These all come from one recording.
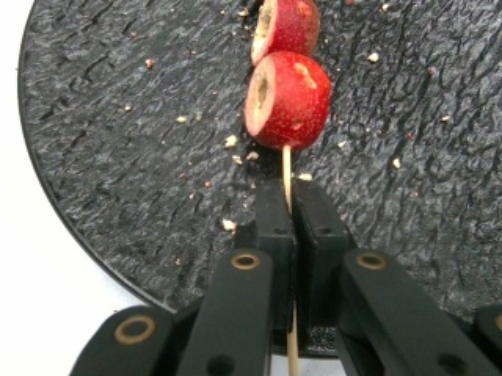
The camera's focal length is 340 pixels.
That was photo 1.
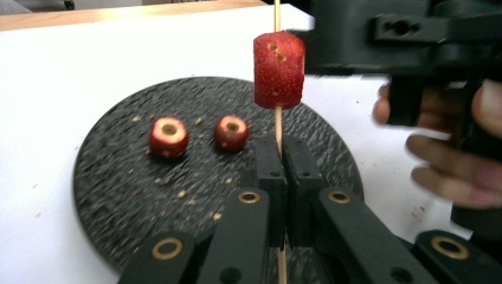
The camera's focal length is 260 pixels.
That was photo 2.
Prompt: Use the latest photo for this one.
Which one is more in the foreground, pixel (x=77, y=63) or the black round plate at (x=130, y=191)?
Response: The black round plate at (x=130, y=191).

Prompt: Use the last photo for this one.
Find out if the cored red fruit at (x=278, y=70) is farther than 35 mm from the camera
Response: Yes.

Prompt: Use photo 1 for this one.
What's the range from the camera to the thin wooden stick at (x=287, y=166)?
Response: ~103 mm.

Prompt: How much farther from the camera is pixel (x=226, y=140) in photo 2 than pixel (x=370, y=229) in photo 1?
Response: 93 mm.

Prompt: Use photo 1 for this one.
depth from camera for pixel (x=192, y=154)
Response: ~120 mm.

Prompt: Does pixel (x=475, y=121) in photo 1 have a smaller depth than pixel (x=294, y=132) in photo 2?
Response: Yes.

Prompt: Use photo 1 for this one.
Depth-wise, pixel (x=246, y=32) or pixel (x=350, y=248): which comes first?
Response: Pixel (x=350, y=248).

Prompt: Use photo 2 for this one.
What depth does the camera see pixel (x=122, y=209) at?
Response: ~155 mm.

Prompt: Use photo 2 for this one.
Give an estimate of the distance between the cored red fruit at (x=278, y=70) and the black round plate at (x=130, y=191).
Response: ~132 mm.

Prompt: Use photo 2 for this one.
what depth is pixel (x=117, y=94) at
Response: ~253 mm.

